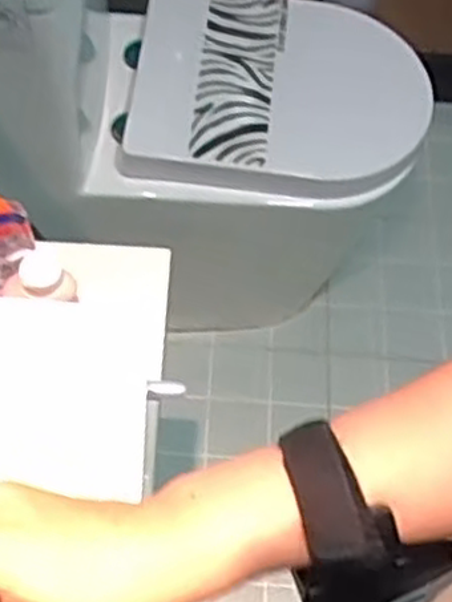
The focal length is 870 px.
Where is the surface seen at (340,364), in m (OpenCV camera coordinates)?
(0.205, 0.115, 1.569)

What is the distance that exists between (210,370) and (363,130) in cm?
48.0

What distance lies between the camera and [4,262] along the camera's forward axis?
0.610 m

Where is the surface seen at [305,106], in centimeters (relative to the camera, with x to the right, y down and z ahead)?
(12.9, -31.7, 145.8)

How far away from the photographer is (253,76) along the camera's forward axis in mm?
1326

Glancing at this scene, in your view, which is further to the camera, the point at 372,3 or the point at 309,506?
the point at 372,3

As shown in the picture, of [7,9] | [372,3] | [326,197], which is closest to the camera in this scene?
[7,9]

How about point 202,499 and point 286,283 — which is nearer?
point 202,499

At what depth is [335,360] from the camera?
156.4 centimetres

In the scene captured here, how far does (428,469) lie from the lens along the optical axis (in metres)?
0.340

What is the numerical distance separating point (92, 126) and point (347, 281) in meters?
0.594

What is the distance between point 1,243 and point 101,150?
0.644m

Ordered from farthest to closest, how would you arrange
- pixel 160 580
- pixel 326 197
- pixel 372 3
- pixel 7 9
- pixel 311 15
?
pixel 372 3 → pixel 311 15 → pixel 326 197 → pixel 7 9 → pixel 160 580

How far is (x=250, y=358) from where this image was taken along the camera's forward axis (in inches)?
61.03

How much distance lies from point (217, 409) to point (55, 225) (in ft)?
1.447

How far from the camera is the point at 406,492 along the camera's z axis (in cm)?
34.2

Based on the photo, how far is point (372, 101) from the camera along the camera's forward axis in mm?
1457

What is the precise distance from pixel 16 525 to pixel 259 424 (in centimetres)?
117.5

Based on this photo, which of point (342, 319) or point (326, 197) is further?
point (342, 319)

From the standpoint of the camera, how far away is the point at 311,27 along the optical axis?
1.370 meters

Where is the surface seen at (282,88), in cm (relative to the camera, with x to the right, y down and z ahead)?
(8.9, -33.6, 141.1)

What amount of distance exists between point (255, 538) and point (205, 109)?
1.004m

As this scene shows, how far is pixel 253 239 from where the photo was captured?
158.8 cm
